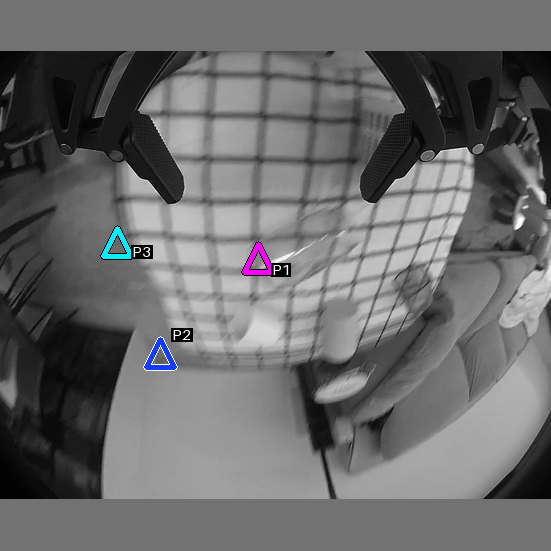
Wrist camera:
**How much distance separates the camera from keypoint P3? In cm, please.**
77.2

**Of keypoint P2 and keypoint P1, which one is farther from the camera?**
keypoint P2

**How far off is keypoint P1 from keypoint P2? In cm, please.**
144.2

